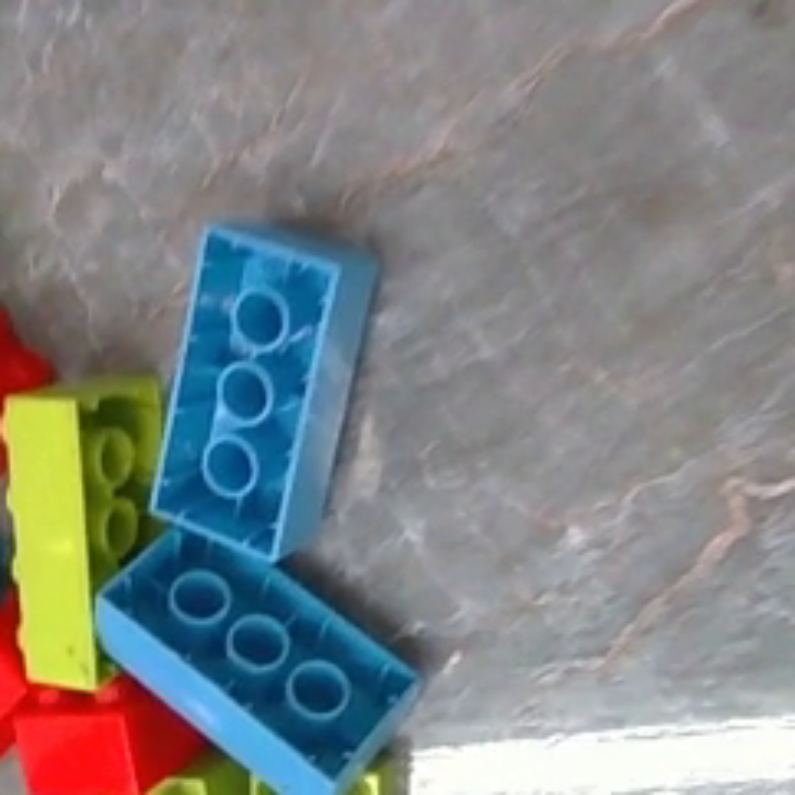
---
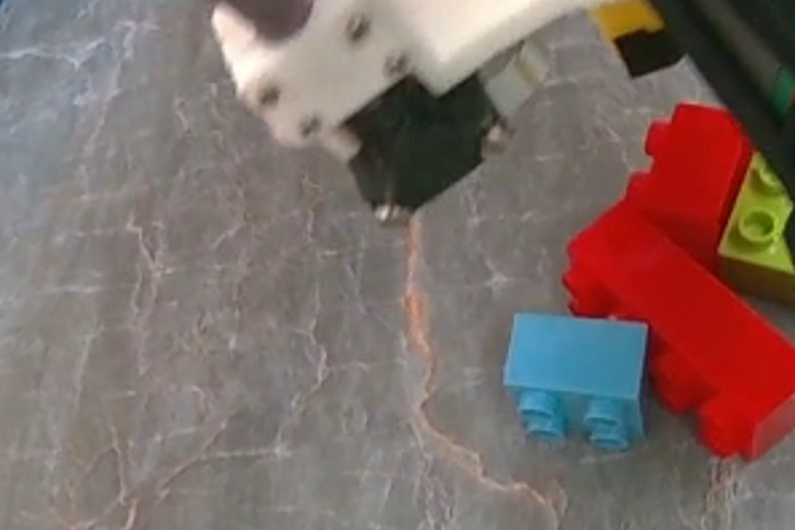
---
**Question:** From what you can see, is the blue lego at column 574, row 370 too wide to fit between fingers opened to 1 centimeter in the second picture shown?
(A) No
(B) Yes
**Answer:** (B)

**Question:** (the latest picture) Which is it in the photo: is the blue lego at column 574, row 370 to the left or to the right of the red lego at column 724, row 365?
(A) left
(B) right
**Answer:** (A)

